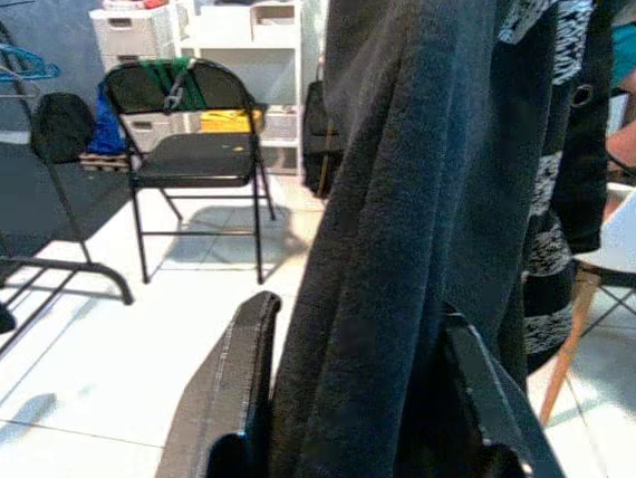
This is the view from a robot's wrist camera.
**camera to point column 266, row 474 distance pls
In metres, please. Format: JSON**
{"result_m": 0.067}

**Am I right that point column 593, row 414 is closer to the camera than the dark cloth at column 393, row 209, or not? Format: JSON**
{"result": false}

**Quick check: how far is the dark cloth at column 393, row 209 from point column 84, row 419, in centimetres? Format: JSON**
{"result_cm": 124.7}

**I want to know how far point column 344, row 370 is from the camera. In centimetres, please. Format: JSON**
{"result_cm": 6.8}

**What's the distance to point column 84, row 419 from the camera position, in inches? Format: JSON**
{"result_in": 42.6}

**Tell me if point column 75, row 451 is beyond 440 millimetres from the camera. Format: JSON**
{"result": true}

